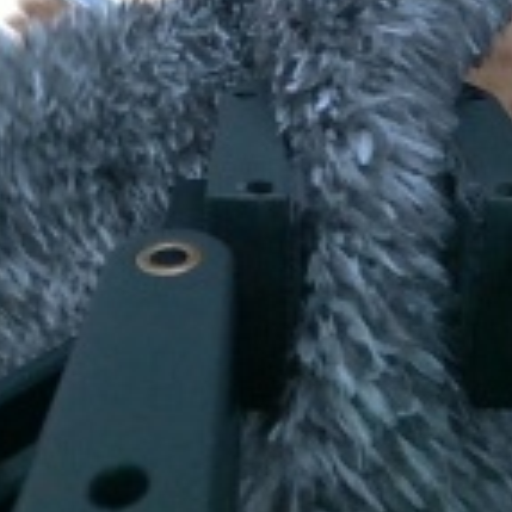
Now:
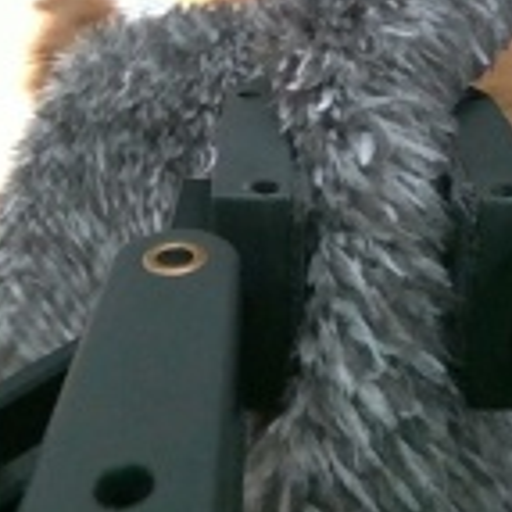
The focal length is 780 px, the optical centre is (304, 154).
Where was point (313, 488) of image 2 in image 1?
moved
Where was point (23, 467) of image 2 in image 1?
on the gripper
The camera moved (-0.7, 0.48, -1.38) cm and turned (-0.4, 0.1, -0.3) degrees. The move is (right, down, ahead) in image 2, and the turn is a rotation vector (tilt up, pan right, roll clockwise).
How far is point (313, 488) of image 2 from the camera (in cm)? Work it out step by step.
Match in image 1: it moved, so can't triangulate
Depth by eye: about 8.2 cm
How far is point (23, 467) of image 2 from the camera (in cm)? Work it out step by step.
Match in image 1: it moves with the camera, so can't triangulate
Depth by eye: about 6.7 cm
